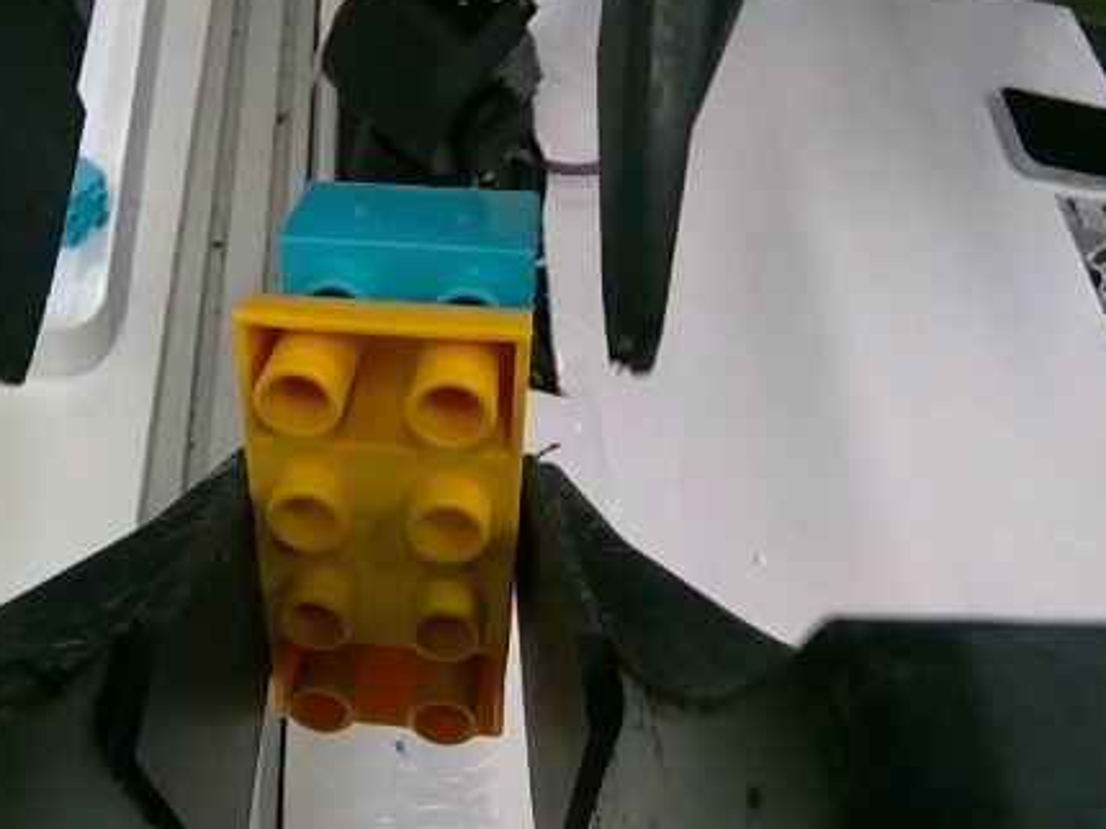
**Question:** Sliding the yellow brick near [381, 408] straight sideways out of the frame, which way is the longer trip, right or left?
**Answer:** right

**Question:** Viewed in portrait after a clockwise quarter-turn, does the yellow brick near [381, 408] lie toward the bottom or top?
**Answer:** top

